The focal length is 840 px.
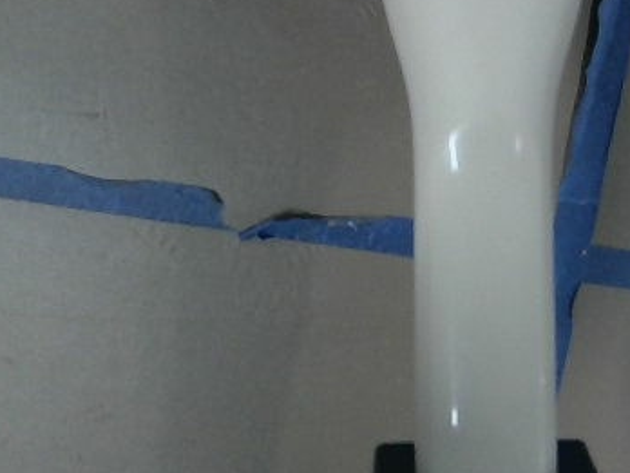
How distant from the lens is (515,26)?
0.122 metres

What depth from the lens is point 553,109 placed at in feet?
0.429

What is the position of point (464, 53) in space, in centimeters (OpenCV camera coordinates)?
(2.2, -2.7, 12.3)

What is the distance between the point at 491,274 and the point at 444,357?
15 millimetres

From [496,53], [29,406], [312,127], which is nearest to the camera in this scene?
[496,53]

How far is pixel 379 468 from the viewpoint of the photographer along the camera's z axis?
0.487ft

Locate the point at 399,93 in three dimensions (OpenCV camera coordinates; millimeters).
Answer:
(19, -33, 190)

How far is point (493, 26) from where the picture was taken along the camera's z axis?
0.122m

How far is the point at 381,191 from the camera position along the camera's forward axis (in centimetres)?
19.8

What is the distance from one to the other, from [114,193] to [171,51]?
0.121 ft

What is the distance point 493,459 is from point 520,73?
0.197ft

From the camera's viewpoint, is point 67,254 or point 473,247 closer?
point 473,247

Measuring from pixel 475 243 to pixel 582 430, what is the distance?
0.346 ft

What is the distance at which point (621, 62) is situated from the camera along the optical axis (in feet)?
0.591

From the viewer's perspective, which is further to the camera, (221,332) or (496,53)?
(221,332)

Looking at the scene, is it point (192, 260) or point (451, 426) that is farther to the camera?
point (192, 260)

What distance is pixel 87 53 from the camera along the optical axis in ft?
0.645

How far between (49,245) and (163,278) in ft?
0.093

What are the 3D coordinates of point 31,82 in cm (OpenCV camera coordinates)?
(-6.5, -3.6, 20.0)

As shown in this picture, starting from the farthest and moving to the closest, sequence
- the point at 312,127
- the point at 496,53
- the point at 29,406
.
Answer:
the point at 29,406 > the point at 312,127 > the point at 496,53

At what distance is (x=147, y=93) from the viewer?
0.649 feet

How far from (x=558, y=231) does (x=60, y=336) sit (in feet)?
0.411

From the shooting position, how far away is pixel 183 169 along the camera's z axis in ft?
0.664
